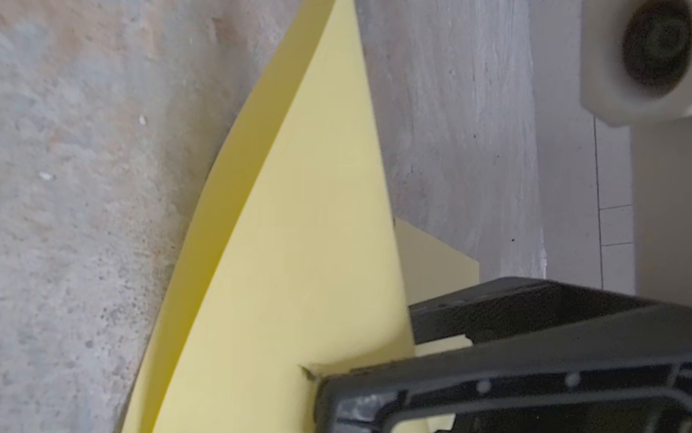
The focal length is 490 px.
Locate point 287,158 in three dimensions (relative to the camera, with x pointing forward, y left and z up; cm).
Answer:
(10.9, 1.3, 1.1)

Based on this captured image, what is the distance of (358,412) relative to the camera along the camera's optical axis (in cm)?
11.1

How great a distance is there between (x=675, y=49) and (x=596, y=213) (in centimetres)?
55.4

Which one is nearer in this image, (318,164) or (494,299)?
(318,164)

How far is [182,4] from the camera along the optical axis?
10.6cm

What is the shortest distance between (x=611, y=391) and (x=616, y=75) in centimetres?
6.1

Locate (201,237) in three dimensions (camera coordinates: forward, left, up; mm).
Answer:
(98, 29, -4)

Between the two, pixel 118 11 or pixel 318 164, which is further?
pixel 318 164

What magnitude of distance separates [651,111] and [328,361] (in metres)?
0.079

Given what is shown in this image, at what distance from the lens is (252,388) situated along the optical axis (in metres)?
0.103

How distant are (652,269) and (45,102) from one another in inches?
5.36

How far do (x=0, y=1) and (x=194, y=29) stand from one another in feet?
0.145

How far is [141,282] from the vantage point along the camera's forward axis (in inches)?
3.31

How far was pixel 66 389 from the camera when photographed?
67 mm

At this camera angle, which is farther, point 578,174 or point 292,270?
point 578,174

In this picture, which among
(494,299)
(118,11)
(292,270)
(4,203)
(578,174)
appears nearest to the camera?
(4,203)

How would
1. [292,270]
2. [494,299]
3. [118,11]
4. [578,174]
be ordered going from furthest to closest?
[578,174]
[494,299]
[292,270]
[118,11]

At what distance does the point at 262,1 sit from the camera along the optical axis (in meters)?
0.135

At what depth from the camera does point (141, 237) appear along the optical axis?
86 mm

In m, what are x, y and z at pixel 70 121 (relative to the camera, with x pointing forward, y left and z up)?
(0.076, 0.045, 0.016)

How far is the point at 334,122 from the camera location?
0.116 meters

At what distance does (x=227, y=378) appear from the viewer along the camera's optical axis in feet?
0.321

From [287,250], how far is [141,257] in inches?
1.34
